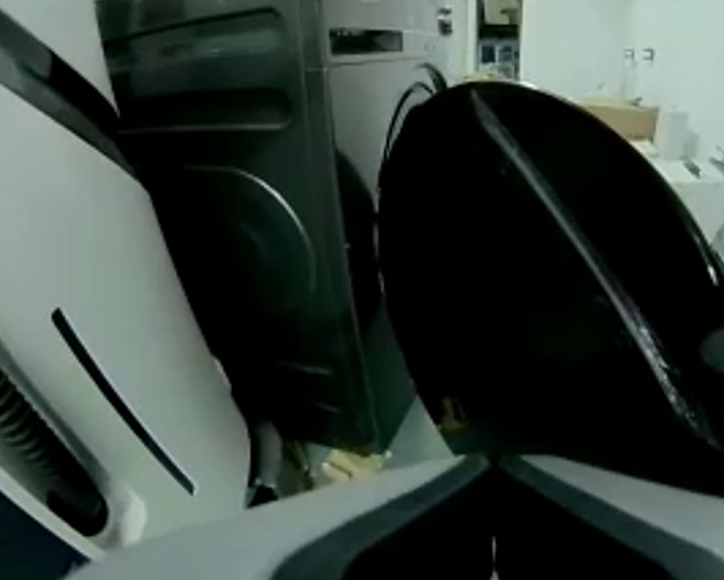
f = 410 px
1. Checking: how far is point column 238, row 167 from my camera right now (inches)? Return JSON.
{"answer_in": 21.7}
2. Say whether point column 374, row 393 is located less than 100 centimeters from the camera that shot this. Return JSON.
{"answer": true}
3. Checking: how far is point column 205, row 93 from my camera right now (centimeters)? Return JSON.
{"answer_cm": 51.3}
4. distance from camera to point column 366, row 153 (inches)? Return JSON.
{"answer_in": 21.5}
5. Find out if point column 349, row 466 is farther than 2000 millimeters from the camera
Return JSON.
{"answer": false}
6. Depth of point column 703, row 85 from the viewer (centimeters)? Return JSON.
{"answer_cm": 175.7}
